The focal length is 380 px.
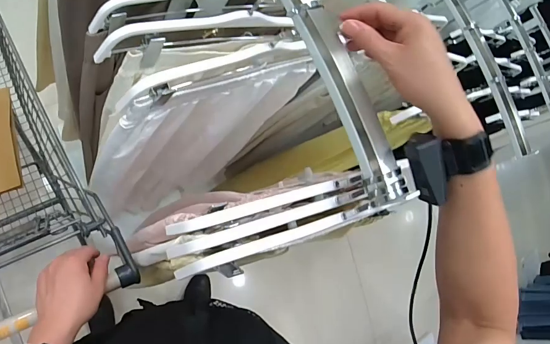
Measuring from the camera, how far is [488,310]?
0.332 meters

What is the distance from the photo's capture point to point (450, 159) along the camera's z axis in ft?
1.144

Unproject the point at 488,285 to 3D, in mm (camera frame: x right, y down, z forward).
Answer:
(222, 98, 328)

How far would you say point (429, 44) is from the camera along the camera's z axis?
0.334 m

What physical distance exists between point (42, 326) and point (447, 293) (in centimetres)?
49.1

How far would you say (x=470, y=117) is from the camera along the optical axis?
33.7 centimetres

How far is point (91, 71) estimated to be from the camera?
0.510 meters

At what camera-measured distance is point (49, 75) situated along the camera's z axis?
936mm

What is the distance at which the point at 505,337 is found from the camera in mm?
321

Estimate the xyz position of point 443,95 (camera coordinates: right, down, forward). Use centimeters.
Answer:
(16.3, -7.7, 33.3)

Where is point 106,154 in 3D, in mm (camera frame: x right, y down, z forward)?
(-238, -31, 508)

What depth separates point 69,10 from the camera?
0.526 m

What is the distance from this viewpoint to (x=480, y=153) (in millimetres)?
335
